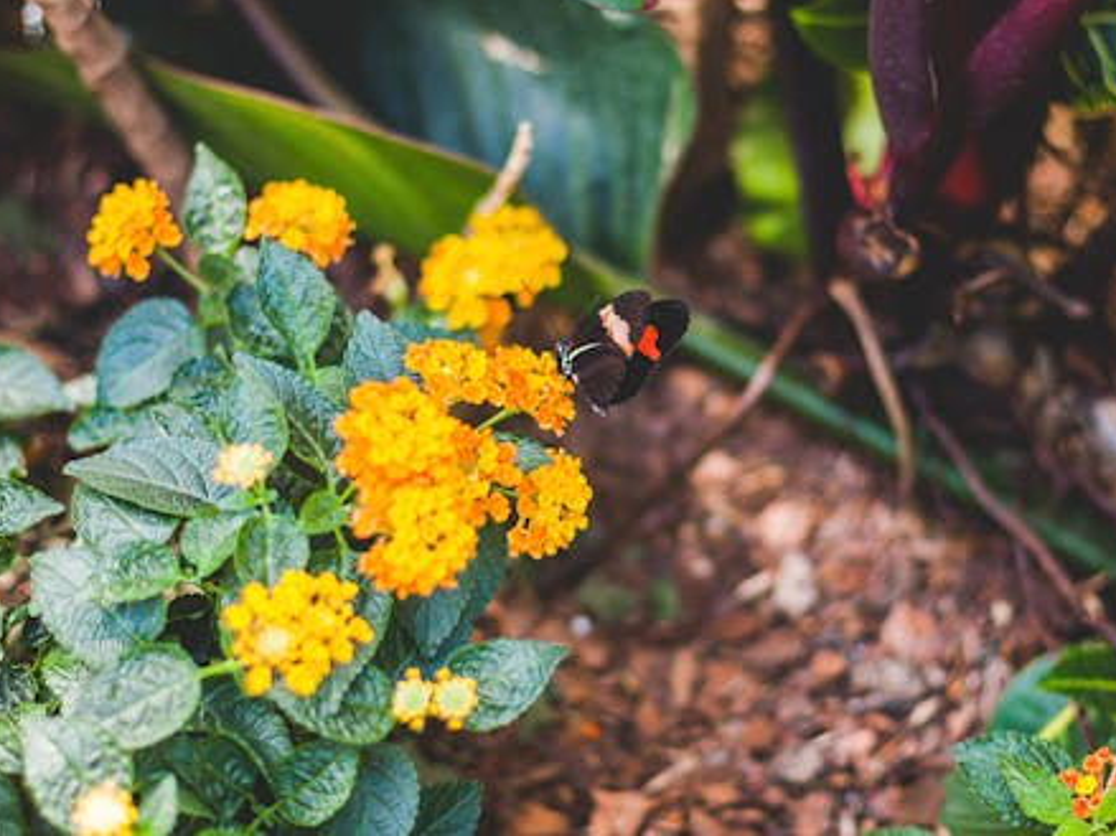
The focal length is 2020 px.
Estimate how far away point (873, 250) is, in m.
0.62
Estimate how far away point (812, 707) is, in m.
0.64
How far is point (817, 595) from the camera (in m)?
0.67
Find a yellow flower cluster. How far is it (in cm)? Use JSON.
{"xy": [420, 484], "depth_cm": 44.5}
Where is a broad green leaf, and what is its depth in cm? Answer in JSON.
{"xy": [156, 473], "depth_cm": 47.3}
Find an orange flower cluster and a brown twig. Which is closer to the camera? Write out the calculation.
Orange flower cluster: pixel (496, 379), depth ≈ 47.7 cm
Brown twig: pixel (1030, 542), depth ≈ 63.3 cm
Comparison: 47.7 < 63.3
Answer: orange flower cluster
